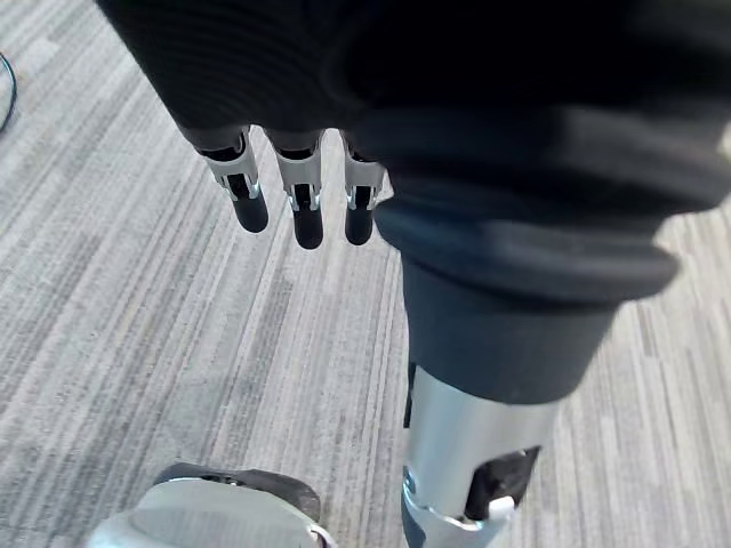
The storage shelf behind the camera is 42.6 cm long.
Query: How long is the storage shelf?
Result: 42.6 cm
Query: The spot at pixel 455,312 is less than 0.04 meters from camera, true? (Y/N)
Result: N
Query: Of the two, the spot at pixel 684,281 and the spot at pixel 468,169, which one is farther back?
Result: The spot at pixel 684,281
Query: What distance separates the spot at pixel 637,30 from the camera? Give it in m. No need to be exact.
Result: 0.04 meters
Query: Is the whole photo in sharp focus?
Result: No, the closest ribbed part is blurry.
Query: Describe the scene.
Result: A robotic hand with dark and silver fingers reaches over a grey streaked floor. Three dark fingertips show near the top, and a larger dark, ribbed part with a silver section below it fills much of the right side. A rounded pale and dark part is at the bottom left, and a thin dark cable curves in at the left edge.
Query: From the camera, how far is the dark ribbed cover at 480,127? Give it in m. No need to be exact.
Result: 0.05 meters
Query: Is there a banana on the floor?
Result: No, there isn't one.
